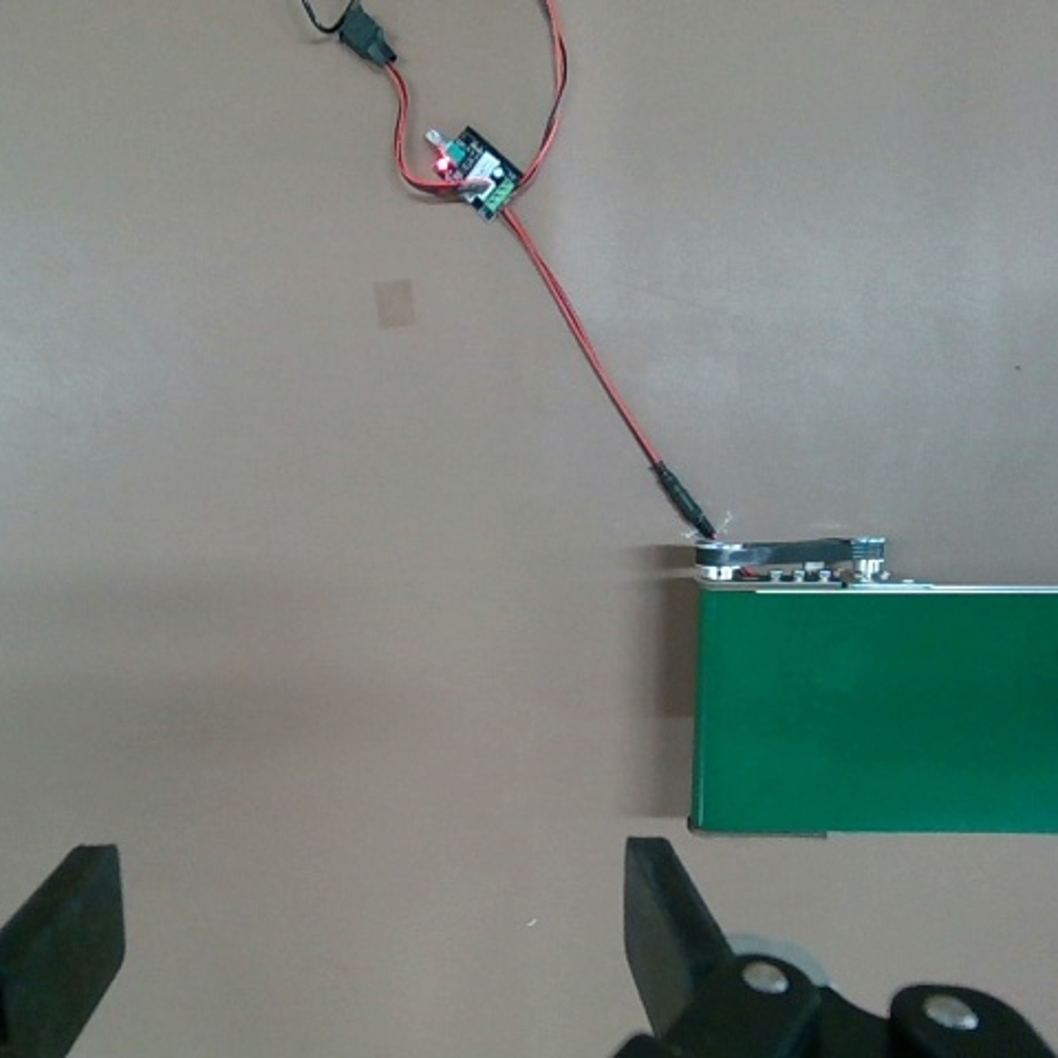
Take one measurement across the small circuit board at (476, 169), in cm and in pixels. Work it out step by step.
Physical span: about 5.9 cm
Opposite edges: (443, 136), (508, 202)
Apparent span = sqrt((508 - 443)^2 + (202 - 136)^2) = 93 px
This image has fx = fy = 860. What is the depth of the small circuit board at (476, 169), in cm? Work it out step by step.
Depth = focal length * physical span / apparent span = 860 * 5.9 / 93 = 54.6 cm
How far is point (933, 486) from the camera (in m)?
0.56
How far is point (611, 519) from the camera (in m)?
0.57
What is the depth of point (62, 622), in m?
0.59
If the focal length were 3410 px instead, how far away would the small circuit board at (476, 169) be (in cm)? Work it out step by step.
Depth = focal length * physical span / apparent span = 3410 * 5.9 / 93 = 216.3 cm
